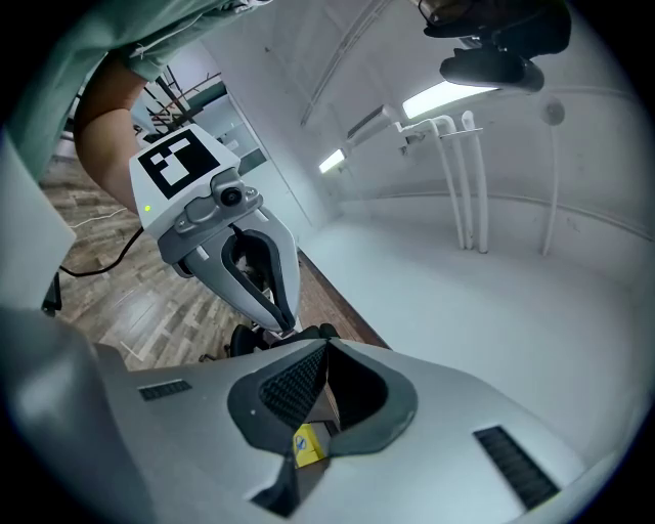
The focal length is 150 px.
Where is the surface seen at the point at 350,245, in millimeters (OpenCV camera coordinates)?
(393, -319, 2619)

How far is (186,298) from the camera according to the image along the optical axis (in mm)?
1239

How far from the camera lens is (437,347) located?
829mm

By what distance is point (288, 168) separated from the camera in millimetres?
3497

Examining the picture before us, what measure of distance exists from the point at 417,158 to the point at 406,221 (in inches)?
41.97

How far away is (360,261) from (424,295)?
101.8 centimetres

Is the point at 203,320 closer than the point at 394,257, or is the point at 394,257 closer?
the point at 203,320

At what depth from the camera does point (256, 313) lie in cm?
11.1

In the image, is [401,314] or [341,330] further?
[341,330]

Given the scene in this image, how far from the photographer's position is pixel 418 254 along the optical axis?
1.600m

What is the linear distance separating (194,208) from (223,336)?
1869 mm

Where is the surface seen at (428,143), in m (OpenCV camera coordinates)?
(1.084, -1.293, 1.244)

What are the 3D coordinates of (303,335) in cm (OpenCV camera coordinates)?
(-24.2, 71.8, 146.6)

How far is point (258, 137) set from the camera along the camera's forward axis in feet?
9.862

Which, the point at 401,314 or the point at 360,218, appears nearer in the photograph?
the point at 401,314

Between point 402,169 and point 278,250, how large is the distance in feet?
6.108

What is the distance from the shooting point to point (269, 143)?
10.312 ft

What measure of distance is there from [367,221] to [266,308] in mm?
3173

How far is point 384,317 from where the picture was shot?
124.7cm

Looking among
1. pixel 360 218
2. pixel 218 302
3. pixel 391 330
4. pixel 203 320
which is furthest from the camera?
pixel 360 218

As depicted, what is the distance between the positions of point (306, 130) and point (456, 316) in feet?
15.081

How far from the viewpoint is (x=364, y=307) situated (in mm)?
1452

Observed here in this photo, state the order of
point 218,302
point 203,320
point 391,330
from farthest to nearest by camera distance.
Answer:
point 218,302 → point 203,320 → point 391,330
